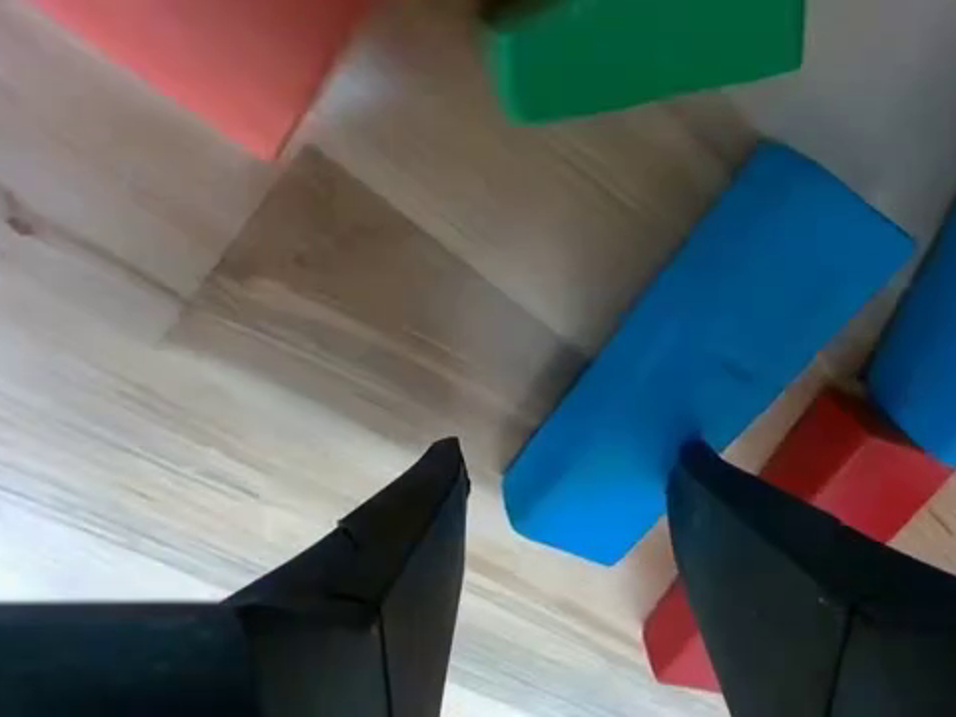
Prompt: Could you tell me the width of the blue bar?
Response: about 1.1 inches

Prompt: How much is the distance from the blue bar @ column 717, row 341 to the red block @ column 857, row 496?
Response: about 1.7 inches

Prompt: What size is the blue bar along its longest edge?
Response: about 3.0 inches

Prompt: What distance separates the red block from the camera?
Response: about 4.6 inches

